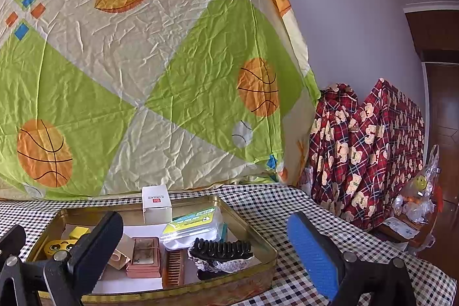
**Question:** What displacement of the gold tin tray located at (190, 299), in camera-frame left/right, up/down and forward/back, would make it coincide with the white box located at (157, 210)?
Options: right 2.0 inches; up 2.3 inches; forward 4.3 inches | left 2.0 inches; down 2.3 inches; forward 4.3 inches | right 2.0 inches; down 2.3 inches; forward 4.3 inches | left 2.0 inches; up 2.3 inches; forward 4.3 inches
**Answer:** left 2.0 inches; up 2.3 inches; forward 4.3 inches

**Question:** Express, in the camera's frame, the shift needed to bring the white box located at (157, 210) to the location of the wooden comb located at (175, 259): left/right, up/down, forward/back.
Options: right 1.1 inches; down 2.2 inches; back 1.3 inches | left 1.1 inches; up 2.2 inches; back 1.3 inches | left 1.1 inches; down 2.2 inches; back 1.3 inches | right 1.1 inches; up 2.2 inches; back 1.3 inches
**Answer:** right 1.1 inches; down 2.2 inches; back 1.3 inches

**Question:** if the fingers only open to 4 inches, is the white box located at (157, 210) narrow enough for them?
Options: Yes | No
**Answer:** Yes

